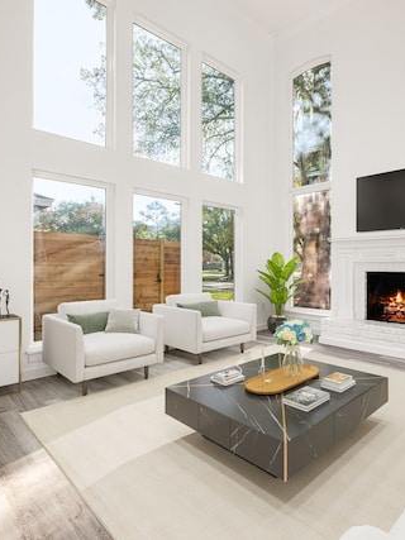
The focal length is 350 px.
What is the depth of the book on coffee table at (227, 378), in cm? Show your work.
Endpoints: (210, 381), (243, 373)
True span: about 23.8 cm
Span in pixels = sqrt((243 - 210)^2 + (381 - 373)^2) = 34 px
Depth = focal length * true span / span in pixels = 350 * 23.8 / 34 = 245.0 cm
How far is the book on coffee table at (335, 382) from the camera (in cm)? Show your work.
Endpoints: (321, 378), (354, 385)
True span: about 22.9 cm
Span in pixels = sqrt((354 - 321)^2 + (385 - 378)^2) = 34 px
Depth = focal length * true span / span in pixels = 350 * 22.9 / 34 = 235.7 cm
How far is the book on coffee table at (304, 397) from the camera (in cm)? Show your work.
Endpoints: (283, 402), (330, 395)
True span: about 28.9 cm
Span in pixels = sqrt((330 - 283)^2 + (402 - 395)^2) = 48 px
Depth = focal length * true span / span in pixels = 350 * 28.9 / 48 = 210.7 cm
